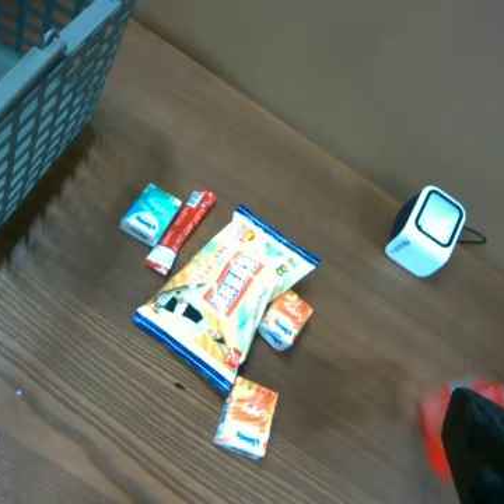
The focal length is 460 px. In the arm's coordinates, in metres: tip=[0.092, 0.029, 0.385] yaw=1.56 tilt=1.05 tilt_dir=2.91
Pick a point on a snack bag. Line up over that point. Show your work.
Snack bag: pixel (203, 314)
Where the gripper would land: (54, 499)
Gap right in the picture ≈ 0.131 m
Gap up in the picture ≈ 0.197 m
Picture right, in the arm's axes = (cos(yaw), sin(yaw)) = (cos(1.56), sin(1.56)) = (0.011, 1.000)
Picture up, in the arm's axes = (-sin(yaw), cos(yaw)) = (-1.000, 0.011)
Move = gap right × picture right + gap up × picture up = 0.131 × (0.011, 1.000) + 0.197 × (-1.000, 0.011) = (-0.196, 0.133) m
New position = tip + move = (0.092, 0.029) + (-0.196, 0.133) = (-0.104, 0.162) m
Distance to move = √((-0.196)² + 0.133²) = 0.237 m
Already lined up (within 0.02 m)? 0.237 ≥ 0.02, so no
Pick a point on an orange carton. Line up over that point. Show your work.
Orange carton: pixel (249, 408)
Where the gripper would land: (54, 499)
Gap right in the picture ≈ 0.187 m
Gap up in the picture ≈ 0.094 m
Picture right, in the arm's axes = (cos(yaw), sin(yaw)) = (cos(1.56), sin(1.56)) = (0.011, 1.000)
Picture up, in the arm's axes = (-sin(yaw), cos(yaw)) = (-1.000, 0.011)
Move = gap right × picture right + gap up × picture up = 0.187 × (0.011, 1.000) + 0.094 × (-1.000, 0.011) = (-0.092, 0.188) m
New position = tip + move = (0.092, 0.029) + (-0.092, 0.188) = (0.000, 0.217) m
Distance to move = √((-0.092)² + 0.188²) = 0.209 m
Already lined up (within 0.02 m)? 0.209 ≥ 0.02, so no
